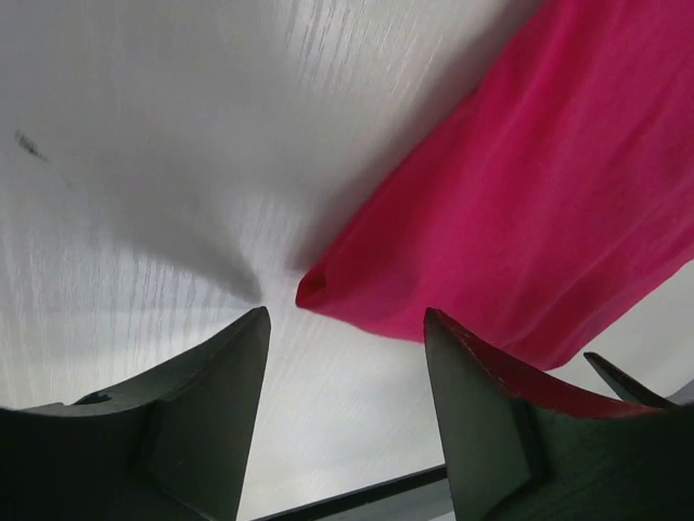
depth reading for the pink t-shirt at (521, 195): 0.15 m
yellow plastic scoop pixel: No yellow plastic scoop in this image
